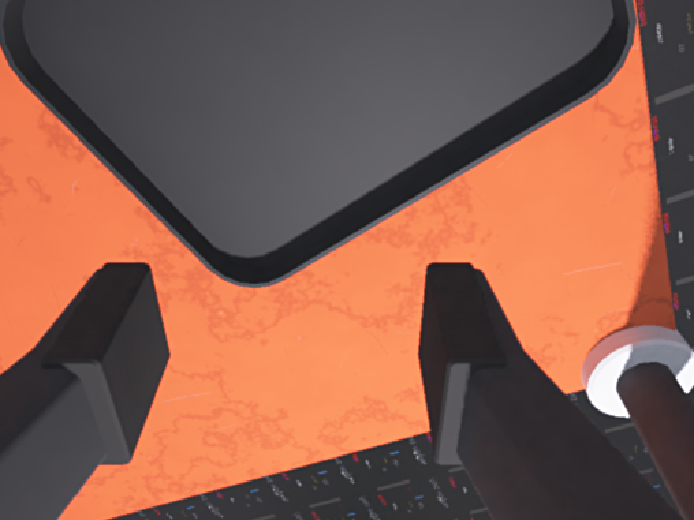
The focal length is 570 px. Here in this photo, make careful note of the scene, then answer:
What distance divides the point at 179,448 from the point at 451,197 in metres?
0.359

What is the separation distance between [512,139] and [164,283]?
0.276m

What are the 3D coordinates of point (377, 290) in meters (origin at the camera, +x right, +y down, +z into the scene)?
(0.024, 0.024, 0.444)

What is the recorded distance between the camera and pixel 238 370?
0.490 m

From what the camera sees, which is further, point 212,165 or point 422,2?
point 212,165

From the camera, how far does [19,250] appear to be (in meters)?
0.423

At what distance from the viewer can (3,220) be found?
1.343ft

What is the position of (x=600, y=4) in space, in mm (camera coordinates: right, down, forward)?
(147, -148, 330)

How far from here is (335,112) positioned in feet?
1.195

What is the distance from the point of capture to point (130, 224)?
0.412 m

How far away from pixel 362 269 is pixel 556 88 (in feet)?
0.600

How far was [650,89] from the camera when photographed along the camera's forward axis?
124.8 cm

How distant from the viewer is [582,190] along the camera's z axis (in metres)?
0.398

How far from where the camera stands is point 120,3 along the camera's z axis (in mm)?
329

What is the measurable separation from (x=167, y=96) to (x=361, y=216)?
14.9 centimetres

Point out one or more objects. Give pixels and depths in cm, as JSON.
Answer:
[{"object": "tray", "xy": [308, 74], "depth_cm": 35.1}]
